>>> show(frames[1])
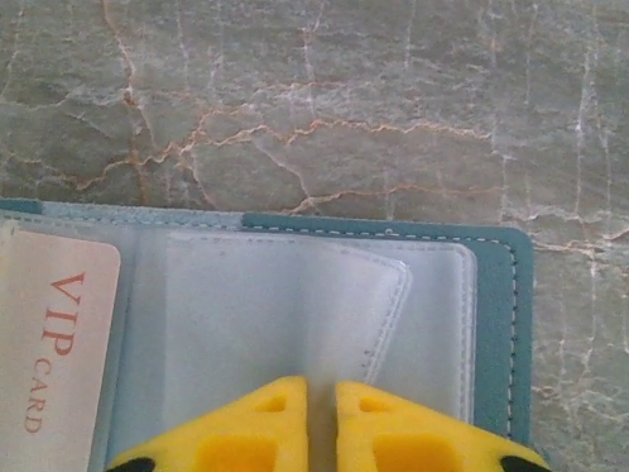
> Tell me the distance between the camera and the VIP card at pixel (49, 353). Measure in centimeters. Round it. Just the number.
10
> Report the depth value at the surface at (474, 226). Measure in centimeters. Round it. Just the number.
10
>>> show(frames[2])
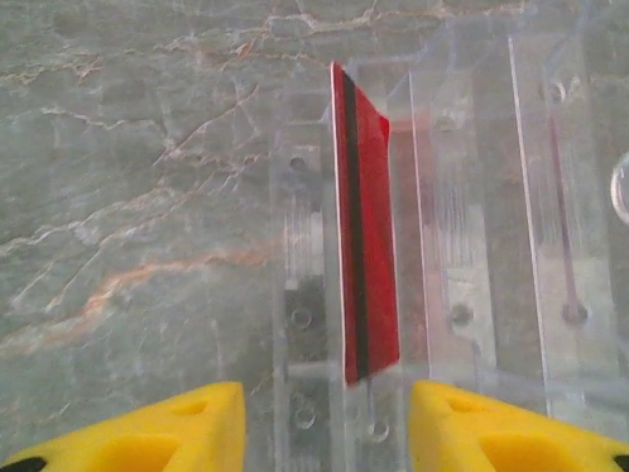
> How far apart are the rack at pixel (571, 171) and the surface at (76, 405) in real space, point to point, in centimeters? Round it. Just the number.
22
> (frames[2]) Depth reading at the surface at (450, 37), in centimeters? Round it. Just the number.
21
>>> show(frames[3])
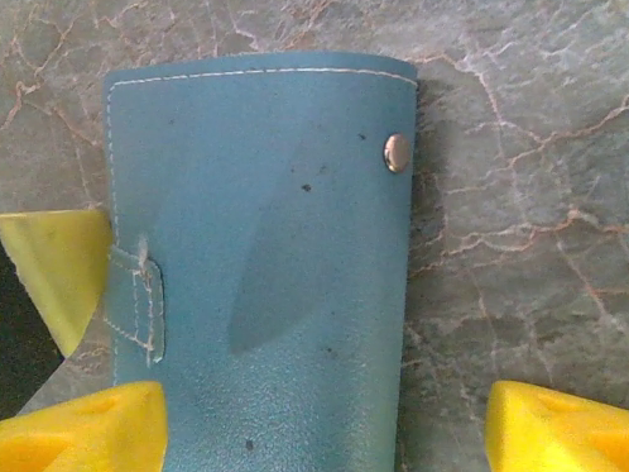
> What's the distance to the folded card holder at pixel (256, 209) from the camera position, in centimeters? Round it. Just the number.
9
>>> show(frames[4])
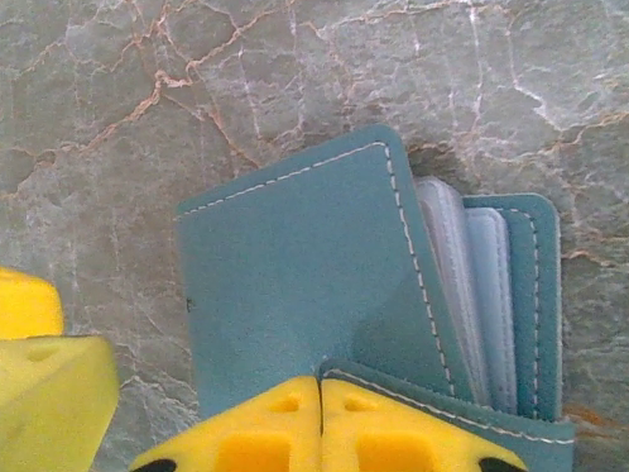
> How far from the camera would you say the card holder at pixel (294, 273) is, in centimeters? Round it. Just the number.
10
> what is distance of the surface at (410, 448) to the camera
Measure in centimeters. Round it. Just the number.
7
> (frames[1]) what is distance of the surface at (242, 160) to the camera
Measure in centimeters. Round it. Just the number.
10
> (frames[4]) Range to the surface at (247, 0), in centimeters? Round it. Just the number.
12
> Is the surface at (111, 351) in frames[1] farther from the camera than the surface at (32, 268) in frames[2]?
No.
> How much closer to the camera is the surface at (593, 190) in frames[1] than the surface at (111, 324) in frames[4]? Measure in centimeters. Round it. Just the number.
6
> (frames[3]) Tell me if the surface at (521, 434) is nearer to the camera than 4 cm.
No.
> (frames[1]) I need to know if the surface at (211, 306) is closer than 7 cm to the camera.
No.
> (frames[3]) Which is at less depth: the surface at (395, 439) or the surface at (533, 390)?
surface at (533, 390)
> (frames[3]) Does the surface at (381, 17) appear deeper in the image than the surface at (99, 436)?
Yes.
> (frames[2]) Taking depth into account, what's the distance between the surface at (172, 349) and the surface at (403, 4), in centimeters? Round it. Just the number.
18
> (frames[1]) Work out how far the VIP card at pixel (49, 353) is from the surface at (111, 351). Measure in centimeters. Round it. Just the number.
1
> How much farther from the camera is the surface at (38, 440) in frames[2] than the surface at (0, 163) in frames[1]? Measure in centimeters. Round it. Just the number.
8
